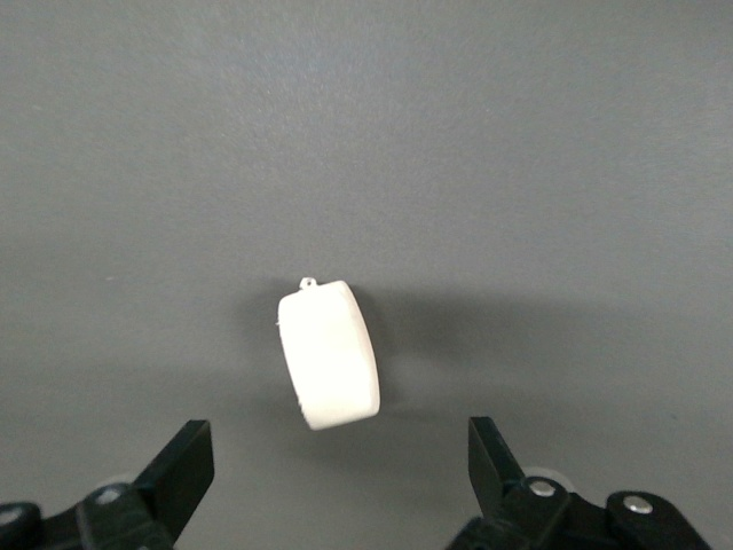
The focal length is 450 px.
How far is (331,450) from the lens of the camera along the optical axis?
0.779 feet

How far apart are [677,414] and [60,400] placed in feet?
1.077

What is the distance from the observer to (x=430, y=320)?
8.90 inches

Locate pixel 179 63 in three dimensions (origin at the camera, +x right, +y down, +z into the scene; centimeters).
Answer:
(-8.9, -10.0, 20.5)

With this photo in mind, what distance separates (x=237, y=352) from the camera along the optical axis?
0.747 ft

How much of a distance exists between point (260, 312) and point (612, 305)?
17.9cm

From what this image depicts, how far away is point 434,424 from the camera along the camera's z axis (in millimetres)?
236

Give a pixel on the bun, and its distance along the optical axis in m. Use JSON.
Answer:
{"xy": [331, 355], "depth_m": 0.185}

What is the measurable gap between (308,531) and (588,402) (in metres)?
0.168

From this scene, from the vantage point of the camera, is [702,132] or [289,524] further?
[289,524]

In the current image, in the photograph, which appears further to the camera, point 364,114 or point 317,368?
point 364,114

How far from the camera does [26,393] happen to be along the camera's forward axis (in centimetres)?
23.0

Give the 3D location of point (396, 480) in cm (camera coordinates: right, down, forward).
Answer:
(1.5, 10.9, 24.1)

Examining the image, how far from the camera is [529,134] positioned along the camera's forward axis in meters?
0.212

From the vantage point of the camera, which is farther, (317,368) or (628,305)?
(628,305)

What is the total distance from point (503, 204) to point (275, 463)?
18.0 centimetres

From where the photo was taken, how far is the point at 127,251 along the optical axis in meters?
0.219

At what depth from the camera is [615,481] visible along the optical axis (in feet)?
0.796
